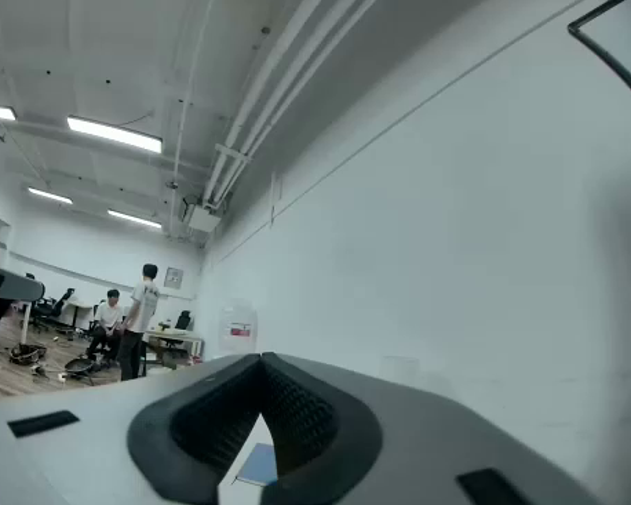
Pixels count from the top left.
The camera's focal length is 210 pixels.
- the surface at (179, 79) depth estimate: 1648 millimetres.
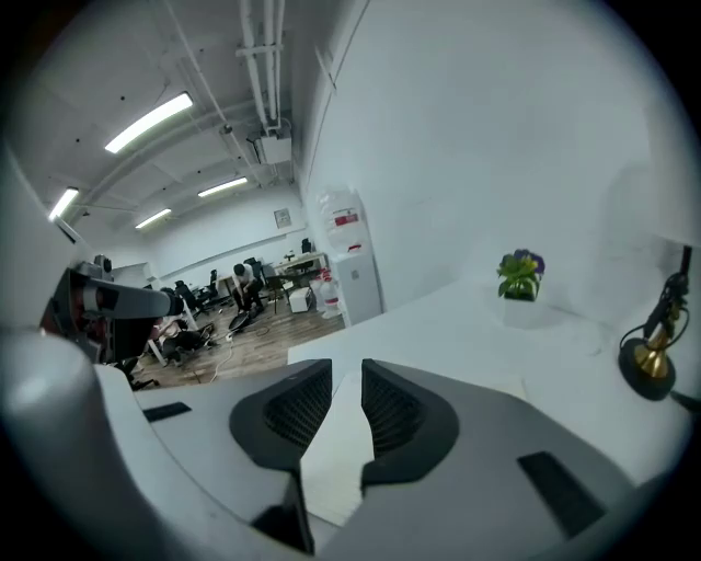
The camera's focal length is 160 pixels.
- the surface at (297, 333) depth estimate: 2022 millimetres.
